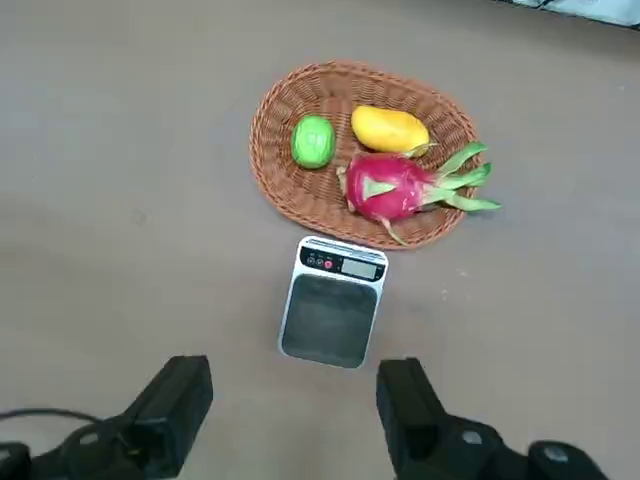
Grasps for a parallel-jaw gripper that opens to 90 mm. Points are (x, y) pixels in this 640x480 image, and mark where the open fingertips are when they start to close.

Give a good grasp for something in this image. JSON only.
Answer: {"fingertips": [[285, 151], [341, 136]]}

